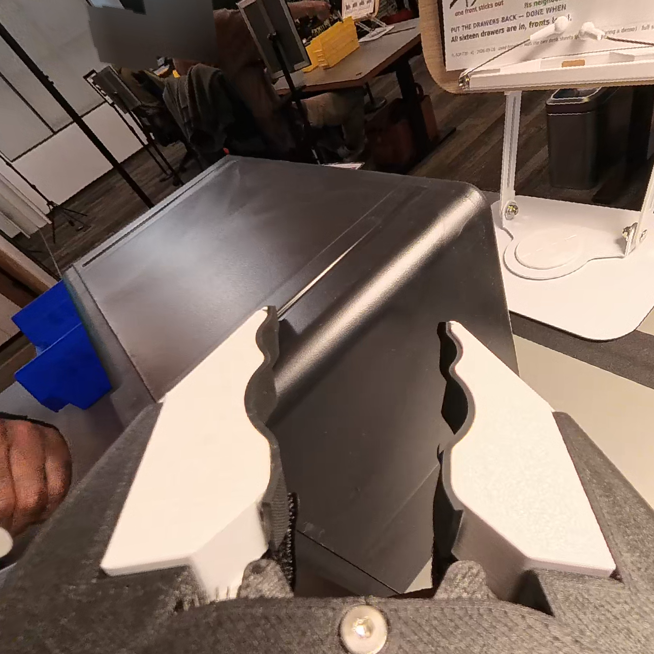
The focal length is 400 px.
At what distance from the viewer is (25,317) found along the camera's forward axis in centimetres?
69.2

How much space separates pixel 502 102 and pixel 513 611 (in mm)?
3309

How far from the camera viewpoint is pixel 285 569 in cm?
17.4

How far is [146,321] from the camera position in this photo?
20.1 centimetres

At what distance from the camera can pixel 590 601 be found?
51mm

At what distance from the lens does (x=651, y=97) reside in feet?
5.015

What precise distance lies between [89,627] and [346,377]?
0.335 ft

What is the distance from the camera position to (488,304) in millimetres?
186

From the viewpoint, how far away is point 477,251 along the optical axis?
16.8 cm

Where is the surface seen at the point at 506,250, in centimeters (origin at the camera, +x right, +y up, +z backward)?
(20.1, 8.2, -43.2)

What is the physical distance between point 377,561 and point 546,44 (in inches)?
15.90

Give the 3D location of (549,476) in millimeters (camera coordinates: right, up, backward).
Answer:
(43, -29, -71)

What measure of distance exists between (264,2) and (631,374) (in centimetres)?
218.6

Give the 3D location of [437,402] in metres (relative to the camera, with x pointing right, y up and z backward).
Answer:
(0.055, -0.038, -0.188)

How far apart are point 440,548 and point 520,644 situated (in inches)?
9.25

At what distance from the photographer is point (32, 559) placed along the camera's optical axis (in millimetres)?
63

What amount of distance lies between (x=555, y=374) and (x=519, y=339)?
0.051 m

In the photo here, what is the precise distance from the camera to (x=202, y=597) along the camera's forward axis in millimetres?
63
